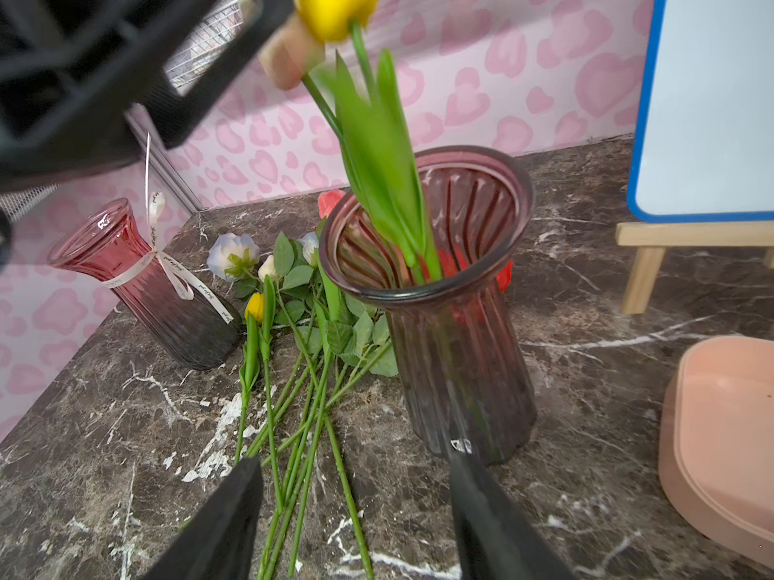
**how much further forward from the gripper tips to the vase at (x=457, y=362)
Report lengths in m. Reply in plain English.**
To be level with the vase at (x=457, y=362), the gripper must still advance 0.085m.

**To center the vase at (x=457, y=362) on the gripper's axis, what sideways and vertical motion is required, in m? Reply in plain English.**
The in-plane displacement from the gripper axis to the vase at (x=457, y=362) amounts to 0.060m right and 0.028m down.

